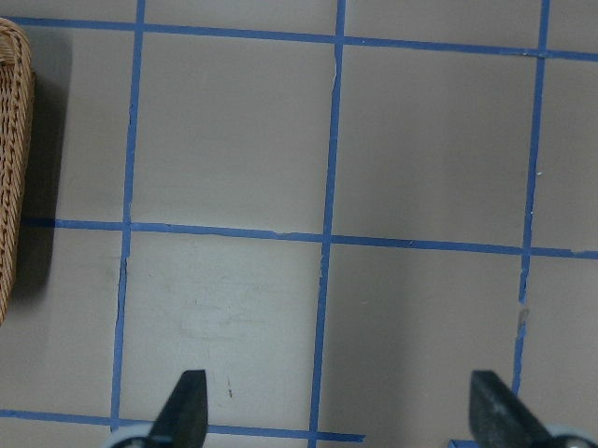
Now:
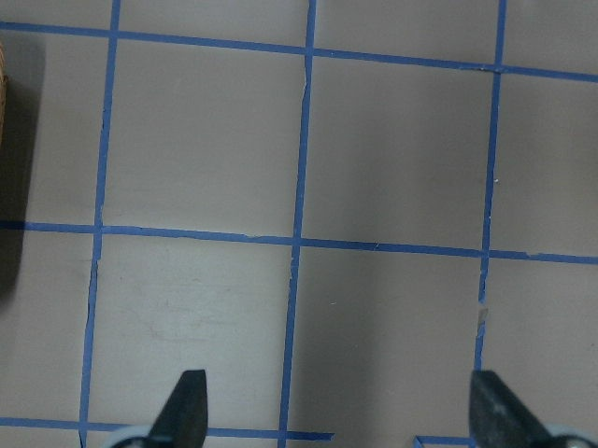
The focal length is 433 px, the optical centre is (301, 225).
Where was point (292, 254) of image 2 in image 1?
[322, 251]
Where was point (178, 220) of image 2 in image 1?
[206, 217]
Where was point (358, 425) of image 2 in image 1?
[390, 427]
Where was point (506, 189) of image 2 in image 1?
[550, 183]
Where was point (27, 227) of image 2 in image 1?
[57, 224]
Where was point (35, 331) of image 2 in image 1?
[66, 328]
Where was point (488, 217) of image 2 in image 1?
[529, 213]
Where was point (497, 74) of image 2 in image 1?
[541, 59]
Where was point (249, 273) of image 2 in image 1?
[278, 271]
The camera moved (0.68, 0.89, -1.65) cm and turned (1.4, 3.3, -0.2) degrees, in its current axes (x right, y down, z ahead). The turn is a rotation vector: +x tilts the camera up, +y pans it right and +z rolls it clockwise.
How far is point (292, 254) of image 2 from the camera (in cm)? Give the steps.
Same point in image 1: (322, 251)
Lens distortion: small
Without the rotation = (322, 251) rotated by (-1.4, -3.3, 0.2) degrees = (297, 262)
Parallax in y = 262 - 254 = 8 px, too small to triangulate
Estimated depth: about 53.8 cm
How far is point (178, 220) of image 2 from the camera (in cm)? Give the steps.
Same point in image 1: (206, 217)
Lens distortion: small
Without the rotation = (206, 217) rotated by (-1.4, -3.3, 0.2) degrees = (180, 227)
Parallax in y = 227 - 220 = 7 px, too small to triangulate
Estimated depth: about 53.0 cm
